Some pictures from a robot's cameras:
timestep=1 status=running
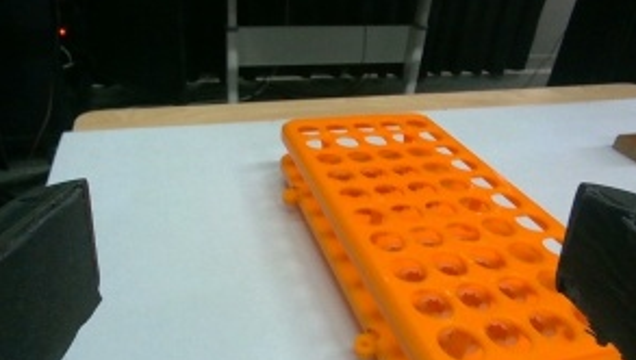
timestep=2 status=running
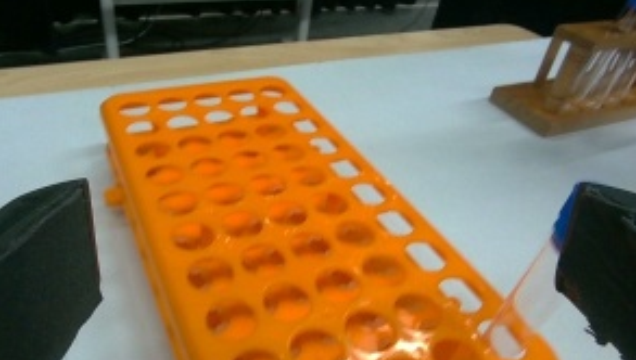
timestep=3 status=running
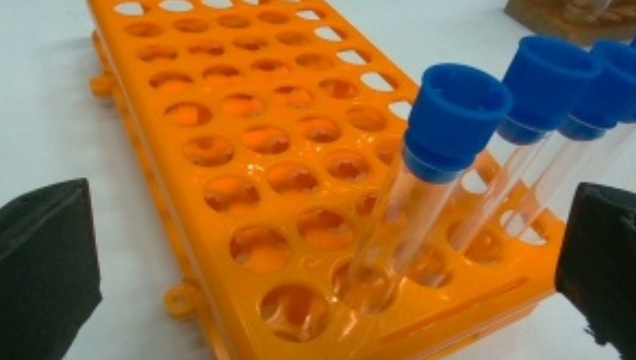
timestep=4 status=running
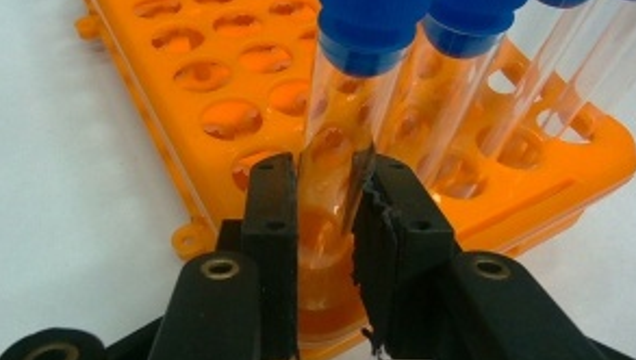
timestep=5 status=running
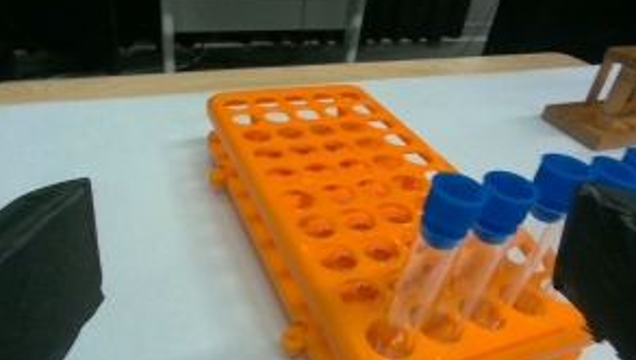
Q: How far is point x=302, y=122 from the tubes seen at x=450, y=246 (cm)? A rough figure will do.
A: 19 centimetres
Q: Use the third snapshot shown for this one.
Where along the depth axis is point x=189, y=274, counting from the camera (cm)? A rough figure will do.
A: 16 centimetres
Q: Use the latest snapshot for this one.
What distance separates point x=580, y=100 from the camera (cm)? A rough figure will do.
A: 55 centimetres
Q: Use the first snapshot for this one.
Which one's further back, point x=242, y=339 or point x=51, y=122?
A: point x=51, y=122
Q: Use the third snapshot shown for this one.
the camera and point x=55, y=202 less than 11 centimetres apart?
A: yes
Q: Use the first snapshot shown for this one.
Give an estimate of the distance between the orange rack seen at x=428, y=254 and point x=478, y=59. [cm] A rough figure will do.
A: 266 centimetres
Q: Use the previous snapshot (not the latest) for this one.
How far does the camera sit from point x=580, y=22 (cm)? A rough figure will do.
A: 9 centimetres
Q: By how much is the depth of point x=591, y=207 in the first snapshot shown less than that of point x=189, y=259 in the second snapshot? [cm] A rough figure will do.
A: 10 centimetres
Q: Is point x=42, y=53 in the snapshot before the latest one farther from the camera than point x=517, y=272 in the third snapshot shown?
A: yes
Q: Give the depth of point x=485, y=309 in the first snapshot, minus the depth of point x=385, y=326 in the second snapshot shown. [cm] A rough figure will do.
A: 4 centimetres
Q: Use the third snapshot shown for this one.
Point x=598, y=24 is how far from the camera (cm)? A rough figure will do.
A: 41 centimetres
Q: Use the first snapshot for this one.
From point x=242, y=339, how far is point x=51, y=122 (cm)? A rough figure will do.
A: 137 centimetres
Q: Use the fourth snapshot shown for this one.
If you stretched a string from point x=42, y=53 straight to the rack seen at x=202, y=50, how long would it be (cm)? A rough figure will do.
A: 12 centimetres
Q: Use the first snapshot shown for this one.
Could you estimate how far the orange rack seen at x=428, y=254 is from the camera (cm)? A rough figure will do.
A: 24 centimetres
